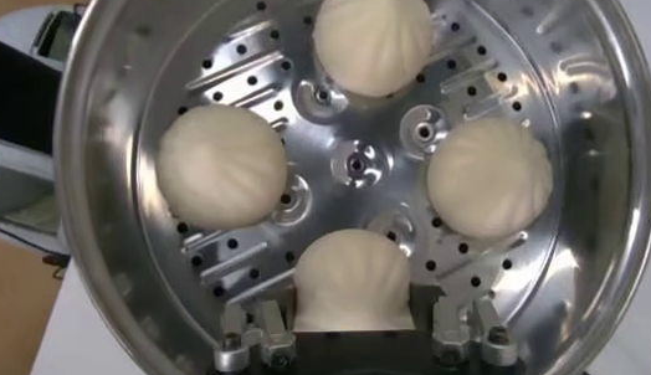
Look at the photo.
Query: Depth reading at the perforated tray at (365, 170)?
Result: 26.8 centimeters
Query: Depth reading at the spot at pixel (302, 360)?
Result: 14.5 centimeters
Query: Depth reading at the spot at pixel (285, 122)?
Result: 27.1 centimeters
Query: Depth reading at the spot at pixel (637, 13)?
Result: 44.9 centimeters
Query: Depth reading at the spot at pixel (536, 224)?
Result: 25.4 centimeters
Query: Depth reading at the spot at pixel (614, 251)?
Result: 20.7 centimeters
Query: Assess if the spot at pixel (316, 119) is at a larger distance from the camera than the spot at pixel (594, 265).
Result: Yes
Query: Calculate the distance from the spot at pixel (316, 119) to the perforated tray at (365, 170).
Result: 4.7 centimeters
